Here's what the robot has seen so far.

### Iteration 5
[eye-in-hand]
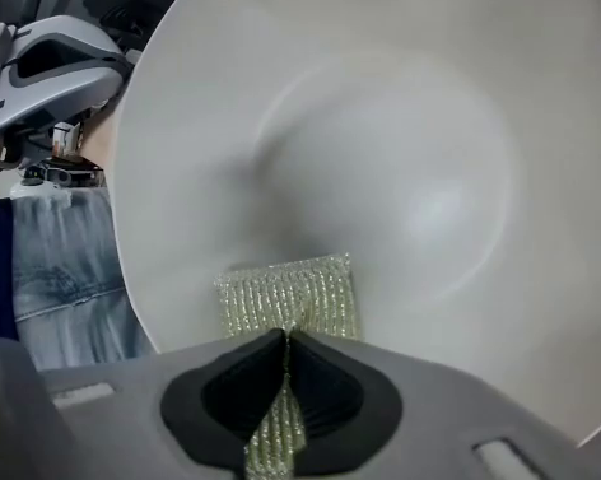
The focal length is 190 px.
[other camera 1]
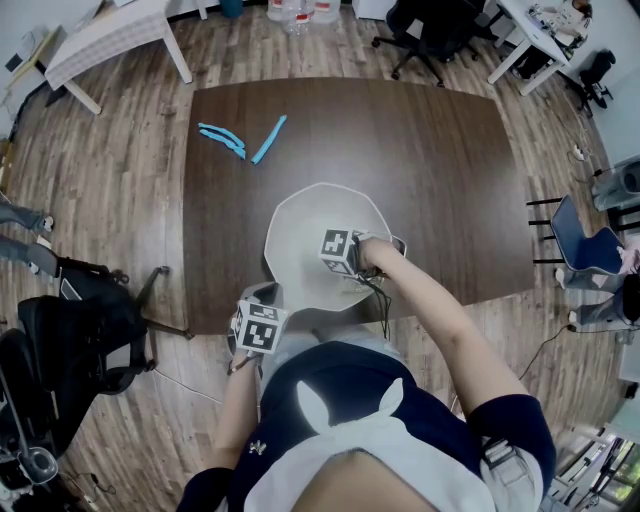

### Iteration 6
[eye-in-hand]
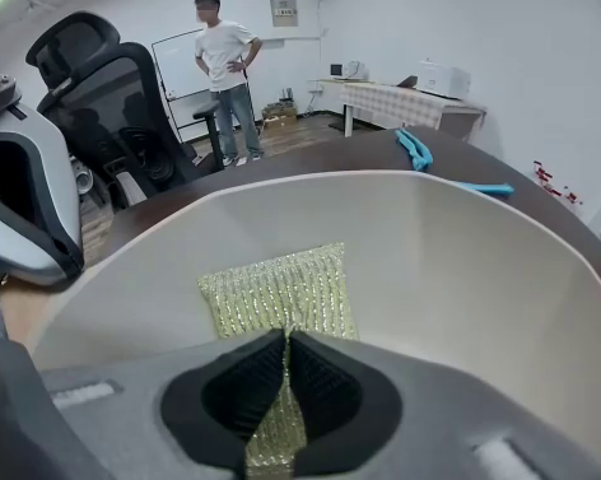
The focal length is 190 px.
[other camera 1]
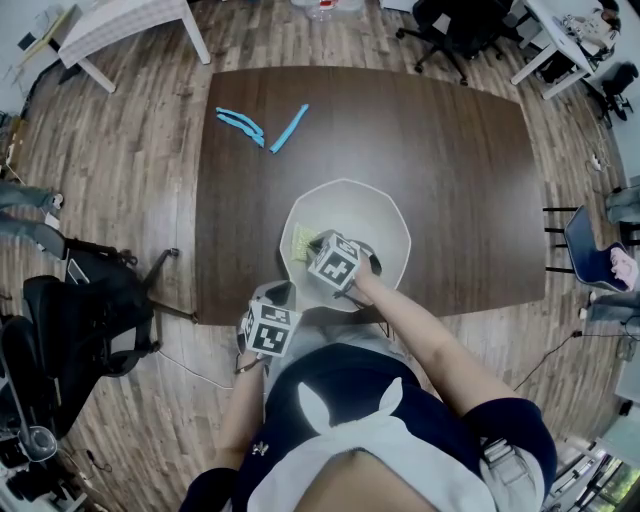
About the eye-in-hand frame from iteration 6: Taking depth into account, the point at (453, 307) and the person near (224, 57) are 227.4 cm apart.
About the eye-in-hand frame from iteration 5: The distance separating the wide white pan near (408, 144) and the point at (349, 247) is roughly 7.6 cm.
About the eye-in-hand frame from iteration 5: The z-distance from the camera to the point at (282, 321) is 12.4 cm.
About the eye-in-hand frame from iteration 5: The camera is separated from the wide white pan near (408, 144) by 10.5 cm.
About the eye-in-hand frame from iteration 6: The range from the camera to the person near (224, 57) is 131.0 cm.
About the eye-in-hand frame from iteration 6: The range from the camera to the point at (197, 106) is 235.8 cm.
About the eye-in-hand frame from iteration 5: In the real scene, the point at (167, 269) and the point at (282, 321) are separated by 8.4 cm, point to point.
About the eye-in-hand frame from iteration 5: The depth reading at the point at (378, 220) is 11.7 cm.
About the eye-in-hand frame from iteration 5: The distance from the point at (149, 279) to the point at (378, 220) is 14.9 cm.
